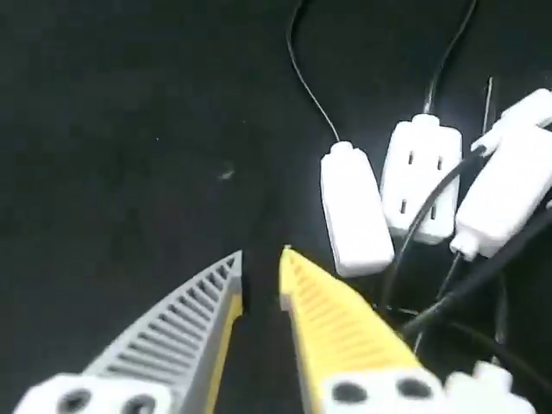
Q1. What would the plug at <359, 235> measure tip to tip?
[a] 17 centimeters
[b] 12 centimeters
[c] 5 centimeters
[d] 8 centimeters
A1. c

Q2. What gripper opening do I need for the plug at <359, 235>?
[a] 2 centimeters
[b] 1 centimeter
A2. a

